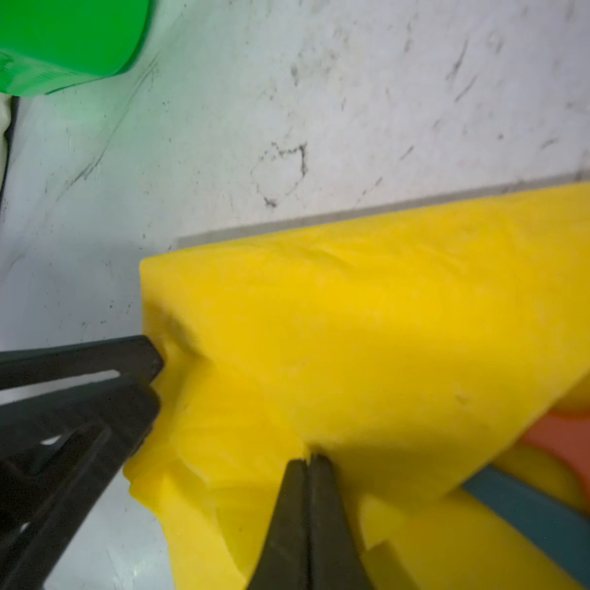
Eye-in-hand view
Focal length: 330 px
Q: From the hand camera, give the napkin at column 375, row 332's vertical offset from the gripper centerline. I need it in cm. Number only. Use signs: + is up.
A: 4.0
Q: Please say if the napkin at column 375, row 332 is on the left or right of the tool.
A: right
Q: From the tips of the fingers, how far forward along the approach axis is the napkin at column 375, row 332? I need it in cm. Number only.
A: 0.8
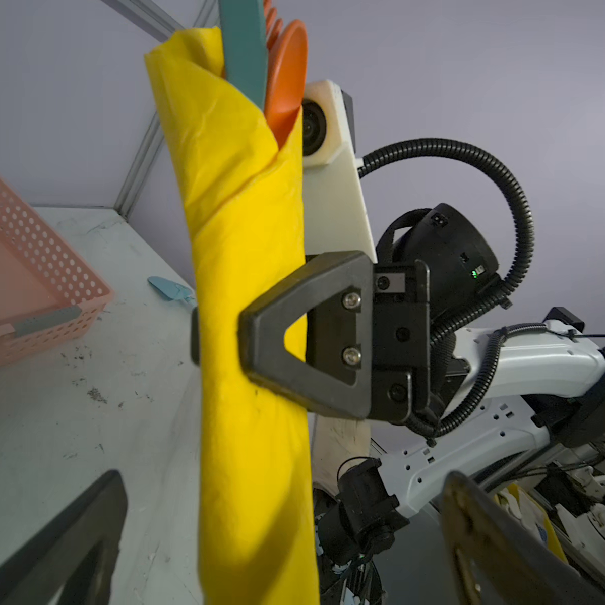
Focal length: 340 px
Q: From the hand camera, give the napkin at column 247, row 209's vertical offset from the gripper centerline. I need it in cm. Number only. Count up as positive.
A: 6.6
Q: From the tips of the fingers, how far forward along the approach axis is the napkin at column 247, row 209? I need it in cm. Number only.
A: 3.4
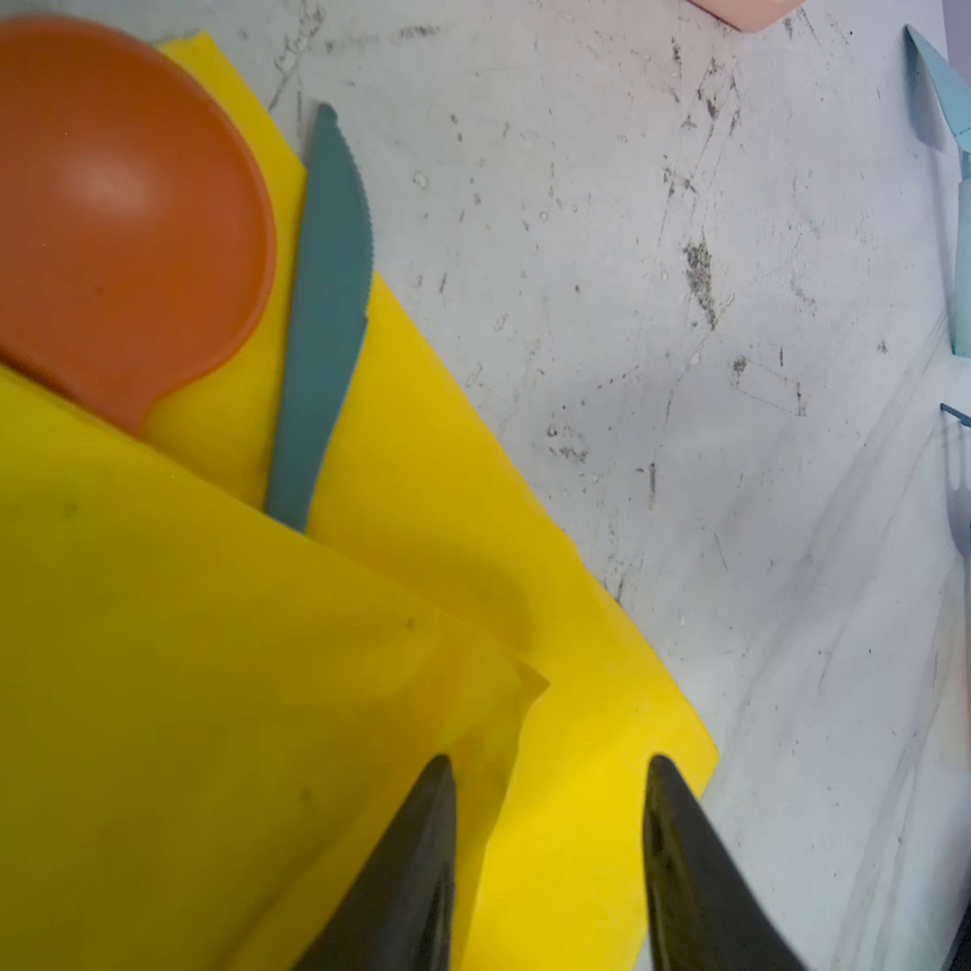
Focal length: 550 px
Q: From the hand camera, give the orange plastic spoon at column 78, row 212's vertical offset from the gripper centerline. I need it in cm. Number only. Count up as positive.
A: 8.4
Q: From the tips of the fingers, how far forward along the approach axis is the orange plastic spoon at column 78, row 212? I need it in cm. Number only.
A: 2.4
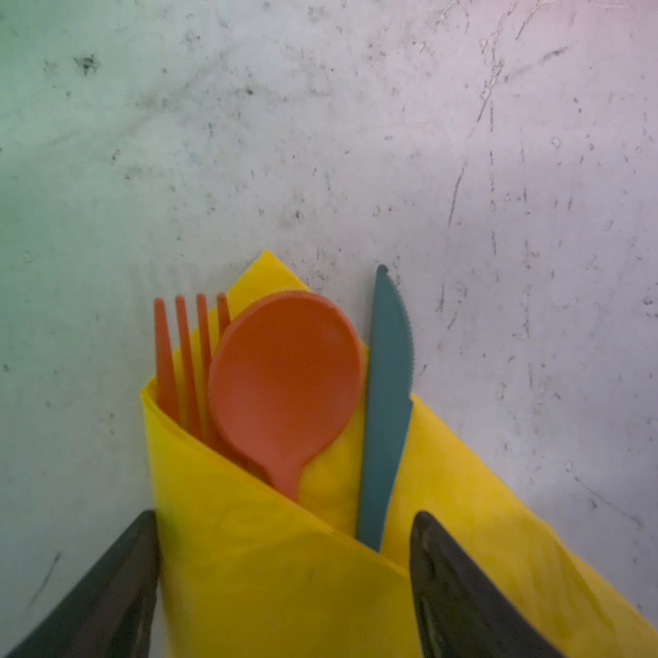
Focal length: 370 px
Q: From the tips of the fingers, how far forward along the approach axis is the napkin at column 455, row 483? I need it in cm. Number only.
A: 1.5
